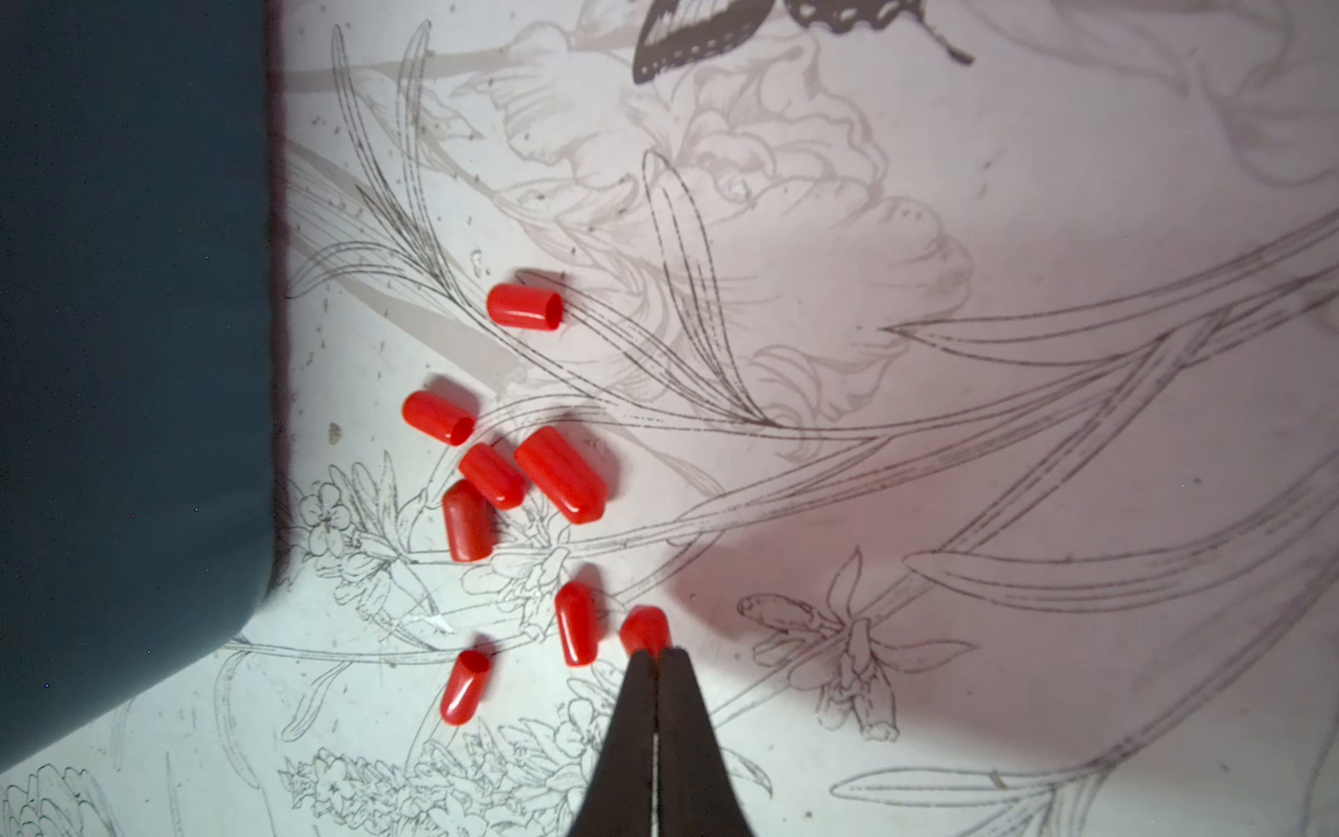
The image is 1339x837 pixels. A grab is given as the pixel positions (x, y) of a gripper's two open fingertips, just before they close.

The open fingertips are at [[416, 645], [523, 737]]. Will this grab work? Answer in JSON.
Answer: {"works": true}

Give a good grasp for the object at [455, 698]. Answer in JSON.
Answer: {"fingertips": [[429, 651], [520, 712]]}

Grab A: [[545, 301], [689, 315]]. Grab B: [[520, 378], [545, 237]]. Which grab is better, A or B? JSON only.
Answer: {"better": "B", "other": "finger_hits_object"}

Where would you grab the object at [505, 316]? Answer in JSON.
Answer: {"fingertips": [[529, 377], [536, 238]]}

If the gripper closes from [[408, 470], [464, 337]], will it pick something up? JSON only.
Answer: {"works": true}

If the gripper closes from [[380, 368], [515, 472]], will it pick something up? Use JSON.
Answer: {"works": false, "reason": "blocked"}

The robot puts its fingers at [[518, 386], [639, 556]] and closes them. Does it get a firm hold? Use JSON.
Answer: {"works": true}

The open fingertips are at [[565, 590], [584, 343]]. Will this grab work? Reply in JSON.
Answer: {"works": false, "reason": "blocked"}

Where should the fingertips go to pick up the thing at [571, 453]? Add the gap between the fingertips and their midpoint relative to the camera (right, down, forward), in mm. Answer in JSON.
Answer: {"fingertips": [[541, 389], [607, 555]], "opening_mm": 42, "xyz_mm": [-20, 14, 116]}

